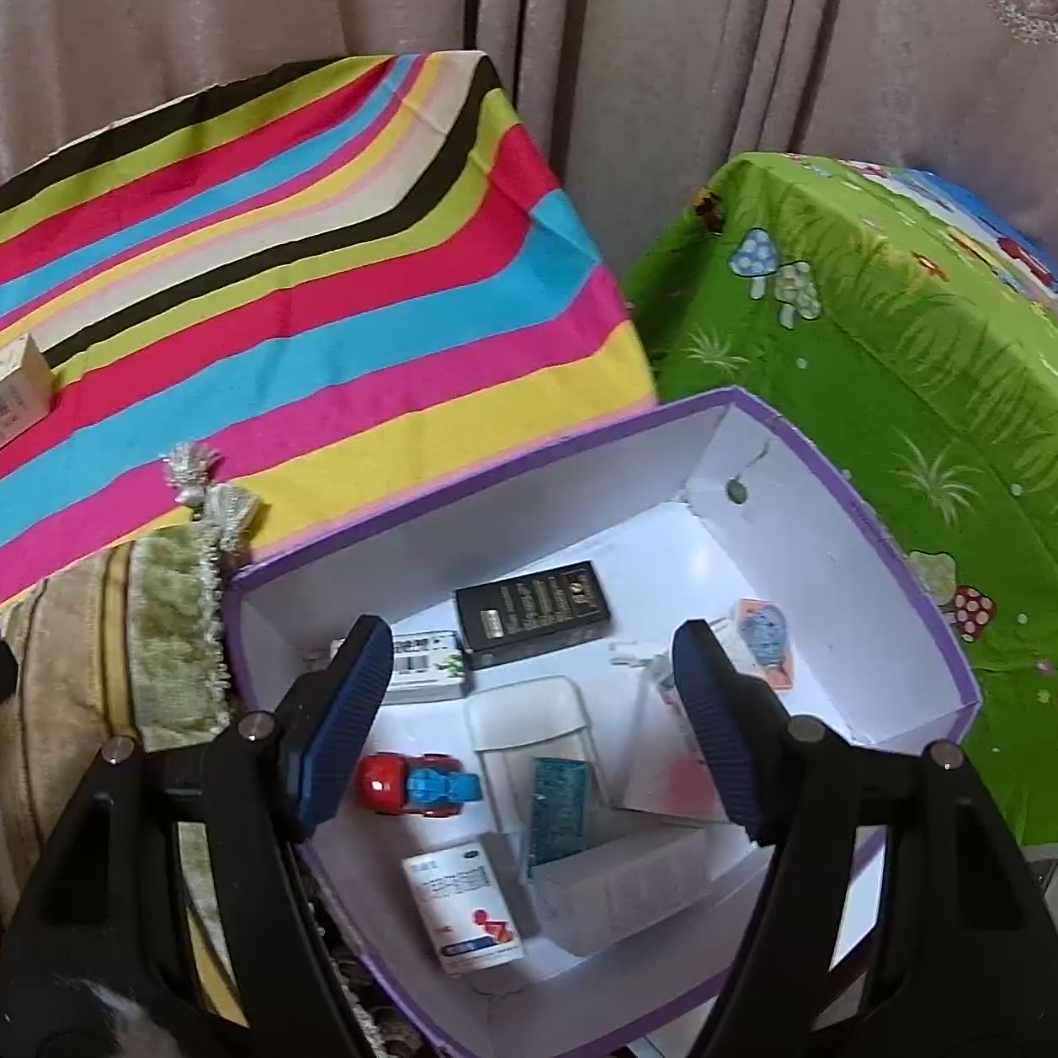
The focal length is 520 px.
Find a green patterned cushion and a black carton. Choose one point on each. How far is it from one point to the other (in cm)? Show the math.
Green patterned cushion: at (905, 401), depth ≈ 33.4 cm
Black carton: at (534, 612), depth ≈ 27.4 cm
Difference in the image plane ≈ 32.7 cm
Depth difference = 33.4 - 27.4 = 6.0 cm
Straight-line distance = √(difference in the image plane² + depth difference²) = √(32.7² + 6.0²) = 33.2 cm
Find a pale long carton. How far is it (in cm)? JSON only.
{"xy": [627, 890], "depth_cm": 17.9}
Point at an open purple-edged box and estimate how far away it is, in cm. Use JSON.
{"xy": [846, 502], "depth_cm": 25.0}
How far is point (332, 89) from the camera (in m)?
0.465
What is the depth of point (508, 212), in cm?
33.6
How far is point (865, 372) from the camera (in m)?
0.357
